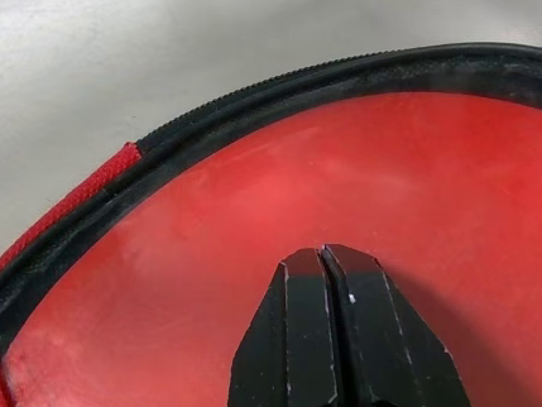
Along the camera's viewing axis, the spot at 183,166 is 4.9 inches out.
Along the camera's viewing axis, the spot at 102,219 is 4.7 inches out.
Along the camera's viewing axis, the spot at 116,72 is 6.5 inches out.
Along the camera's viewing axis, the spot at 268,28 is 6.5 inches out.
Along the camera's viewing axis, the spot at 200,185 is 4.8 inches out.
